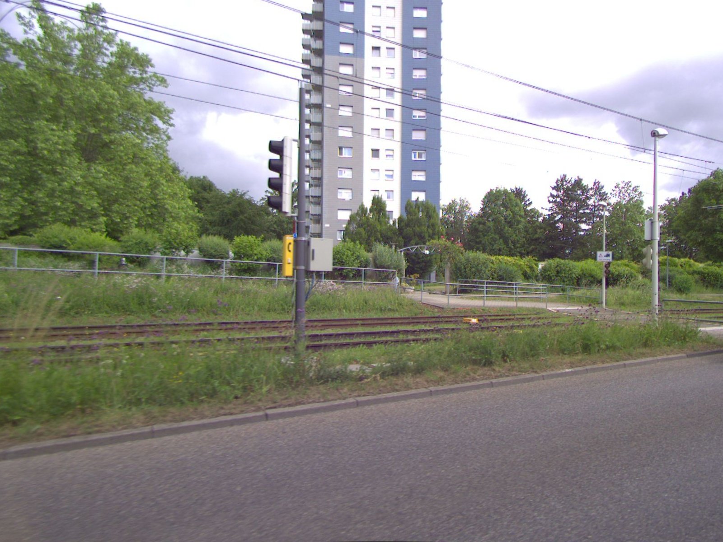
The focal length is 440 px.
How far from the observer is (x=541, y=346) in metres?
7.36

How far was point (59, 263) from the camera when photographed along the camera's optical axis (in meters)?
17.1

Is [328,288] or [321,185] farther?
[321,185]

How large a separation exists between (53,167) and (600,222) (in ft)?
233

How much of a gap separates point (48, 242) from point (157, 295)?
687 centimetres

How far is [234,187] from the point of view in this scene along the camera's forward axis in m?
81.5

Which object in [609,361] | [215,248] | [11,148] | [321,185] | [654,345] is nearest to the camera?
[609,361]

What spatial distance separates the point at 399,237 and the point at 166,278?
34.8 meters

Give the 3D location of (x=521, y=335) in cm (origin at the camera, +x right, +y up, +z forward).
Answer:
(276, -107, 752)

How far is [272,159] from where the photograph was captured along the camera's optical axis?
6.64 m

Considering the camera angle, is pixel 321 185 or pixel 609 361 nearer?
pixel 609 361

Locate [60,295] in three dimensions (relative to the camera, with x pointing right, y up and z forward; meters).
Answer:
(-8.31, -0.65, 12.79)

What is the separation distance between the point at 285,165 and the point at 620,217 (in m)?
72.8

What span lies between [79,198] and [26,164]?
6.62m

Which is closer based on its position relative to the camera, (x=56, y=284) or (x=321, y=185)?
(x=56, y=284)

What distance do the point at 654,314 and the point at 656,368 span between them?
9.53ft

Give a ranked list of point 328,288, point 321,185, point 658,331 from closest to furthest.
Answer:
1. point 658,331
2. point 328,288
3. point 321,185

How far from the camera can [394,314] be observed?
1525 centimetres

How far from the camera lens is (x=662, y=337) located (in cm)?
896

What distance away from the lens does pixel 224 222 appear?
79.8 m

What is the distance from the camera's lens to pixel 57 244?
17.6 m

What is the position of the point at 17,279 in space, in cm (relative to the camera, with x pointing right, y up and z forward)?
(-951, -22, 1288)

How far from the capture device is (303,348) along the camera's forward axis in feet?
18.2
